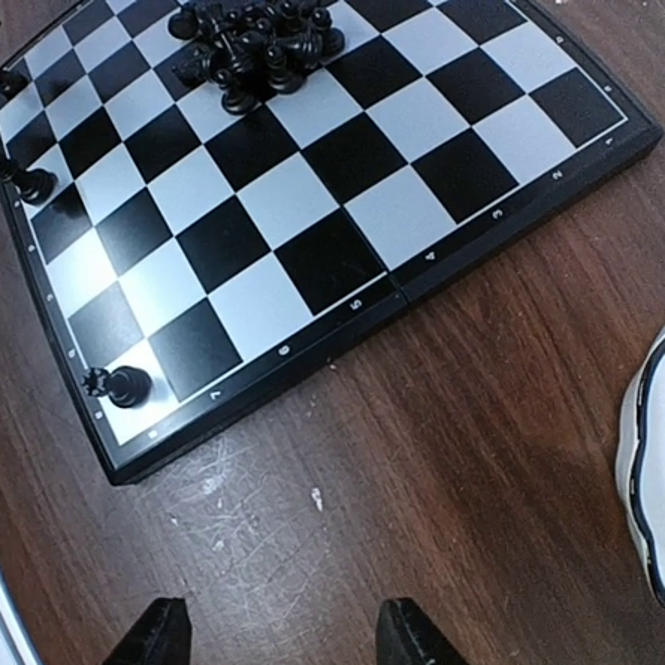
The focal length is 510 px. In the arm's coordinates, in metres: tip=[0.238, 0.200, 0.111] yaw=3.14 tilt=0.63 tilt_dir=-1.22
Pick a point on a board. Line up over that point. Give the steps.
Board: at (212, 250)
Spot straight below the gripper: (348, 536)
Error right in the image ≈ -0.048 m
Error up in the image ≈ 0.115 m
Image right, in the arm's axes = (cos(yaw), sin(yaw)) = (cos(3.14), sin(3.14)) = (-1.000, 0.002)
Image up, in the arm's axes = (-sin(yaw), cos(yaw)) = (-0.002, -1.000)
Move = error right × image right + error up × image up = -0.048 × (-1.000, 0.002) + 0.115 × (-0.002, -1.000) = (0.048, -0.115) m
Goal = tip + move = (0.238, 0.200) + (0.048, -0.115) = (0.286, 0.085) m
Distance to move = √(0.048² + (-0.115)²) = 0.125 m
Lined up before the move (within 0.02 m)? 0.125 ≥ 0.02, so no
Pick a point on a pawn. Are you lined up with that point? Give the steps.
Pawn: at (14, 82)
Spot straight below the gripper: (348, 536)
Error right in the image ≈ -0.182 m
Error up in the image ≈ 0.248 m
Image right, in the arm's axes = (cos(yaw), sin(yaw)) = (cos(3.14), sin(3.14)) = (-1.000, 0.002)
Image up, in the arm's axes = (-sin(yaw), cos(yaw)) = (-0.002, -1.000)
Move = error right × image right + error up × image up = -0.182 × (-1.000, 0.002) + 0.248 × (-0.002, -1.000) = (0.182, -0.248) m
Goal = tip + move = (0.238, 0.200) + (0.182, -0.248) = (0.420, -0.048) m
Distance to move = √(0.182² + (-0.248)²) = 0.308 m
Lined up (within 0.02 m)? 0.308 ≥ 0.02, so no
